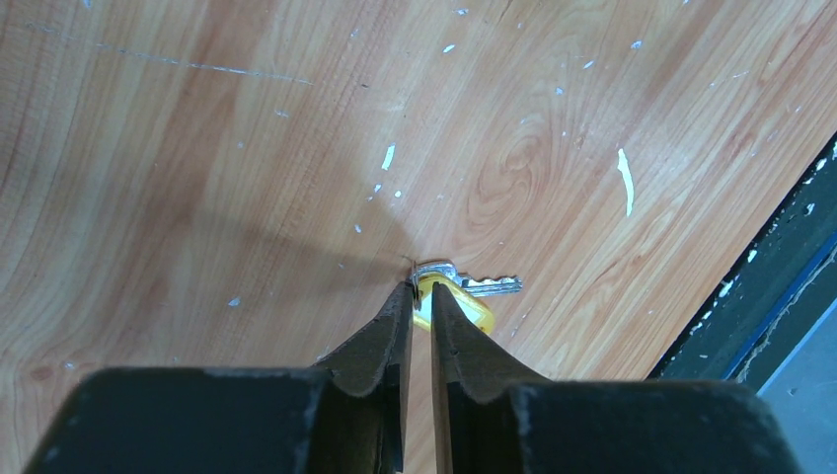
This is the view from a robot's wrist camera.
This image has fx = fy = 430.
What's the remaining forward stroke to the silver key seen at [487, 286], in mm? 17 mm.
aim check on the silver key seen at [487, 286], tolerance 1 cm No.
